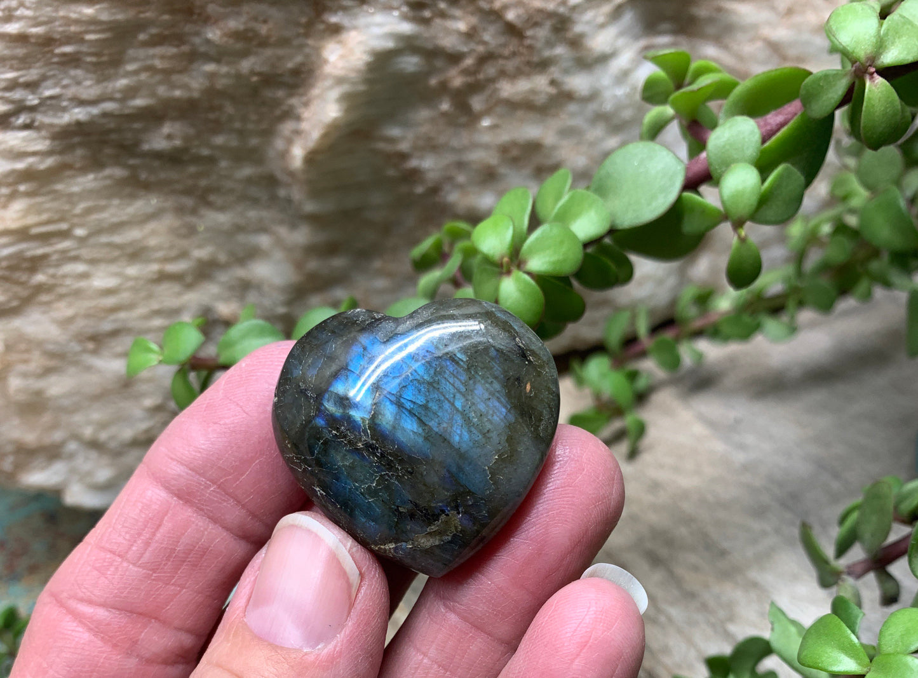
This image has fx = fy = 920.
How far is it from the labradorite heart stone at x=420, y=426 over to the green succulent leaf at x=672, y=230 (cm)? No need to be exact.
roughly 5 cm

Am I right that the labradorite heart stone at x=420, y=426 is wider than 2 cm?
yes

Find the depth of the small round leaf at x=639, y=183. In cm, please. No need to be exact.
Its depth is about 14 cm.

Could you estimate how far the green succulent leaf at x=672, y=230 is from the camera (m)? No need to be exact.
0.15 m or so.

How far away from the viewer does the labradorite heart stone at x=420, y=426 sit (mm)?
That's 134 mm.

